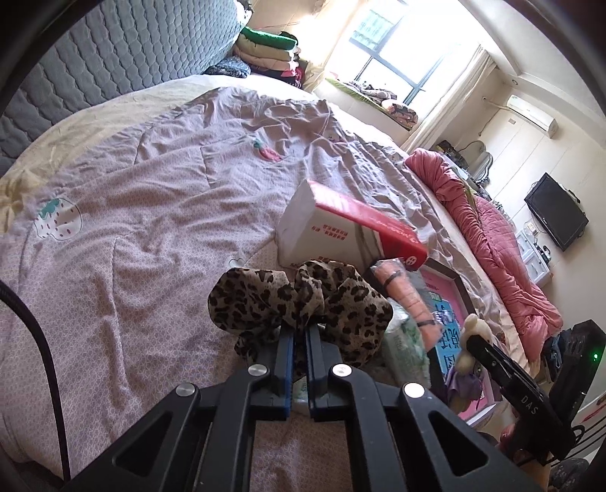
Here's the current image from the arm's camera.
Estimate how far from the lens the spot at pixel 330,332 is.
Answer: 12.3 cm
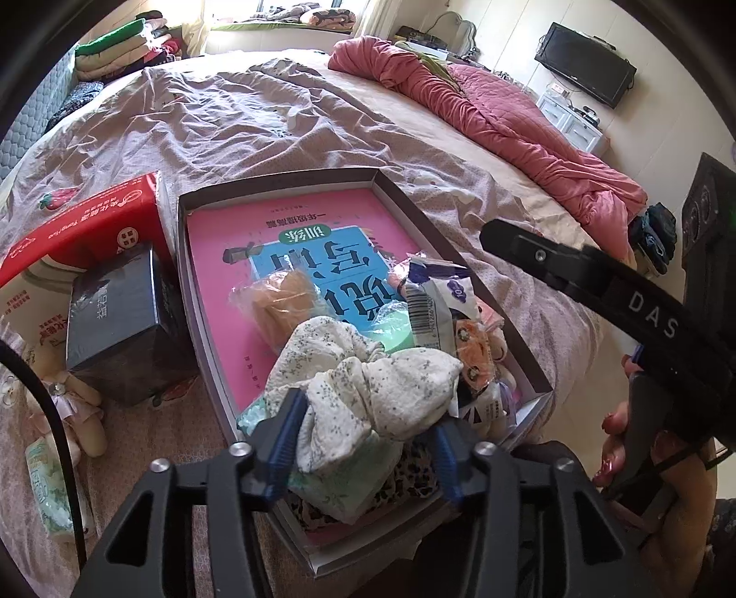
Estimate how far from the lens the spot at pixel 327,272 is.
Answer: 23.4 cm
